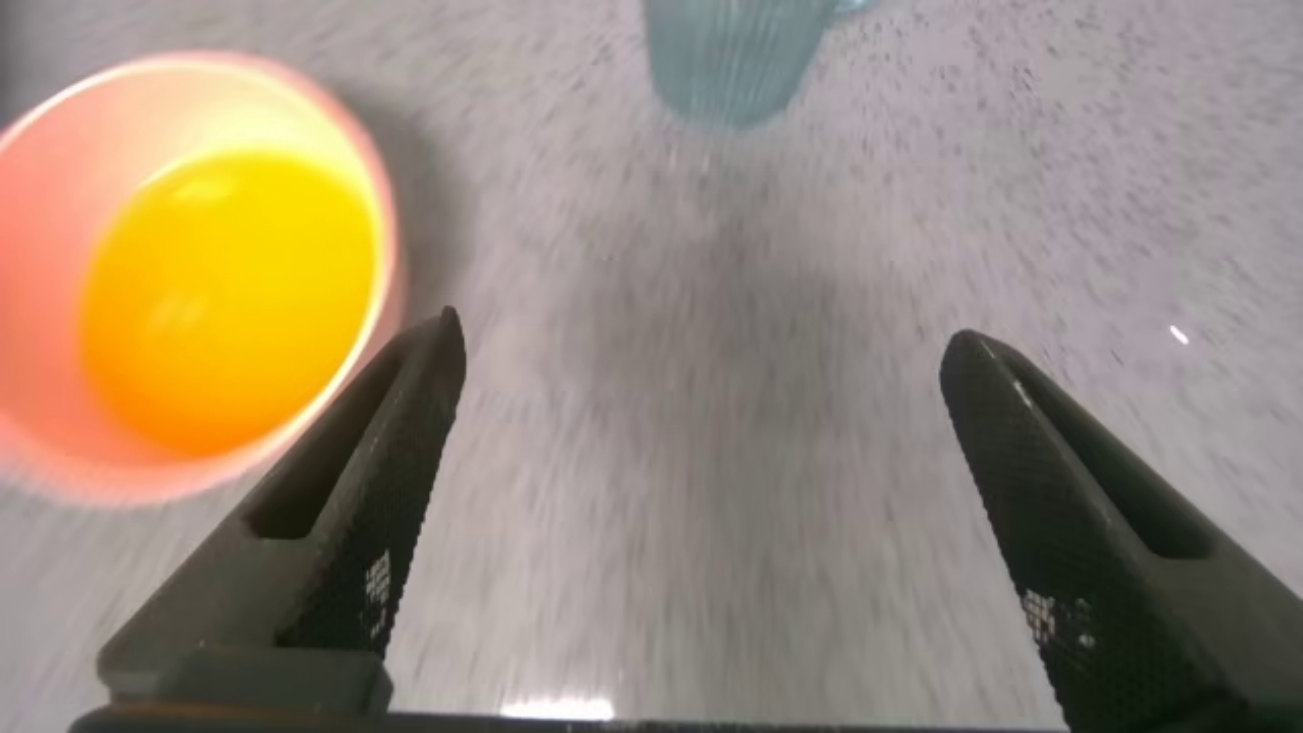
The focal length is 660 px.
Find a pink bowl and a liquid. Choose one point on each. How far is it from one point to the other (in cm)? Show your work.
Pink bowl: at (174, 108), depth ≈ 24.1 cm
Liquid: at (233, 267), depth ≈ 26.3 cm
Offset in the image plane ≈ 5.6 cm
Depth offset = 26.3 - 24.1 = 2.2 cm
Distance = √(offset in the image plane² + depth offset²) = √(5.6² + 2.2²) = 6.0 cm
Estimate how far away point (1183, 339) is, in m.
0.280
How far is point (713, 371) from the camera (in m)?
0.278
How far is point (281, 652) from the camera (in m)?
0.063
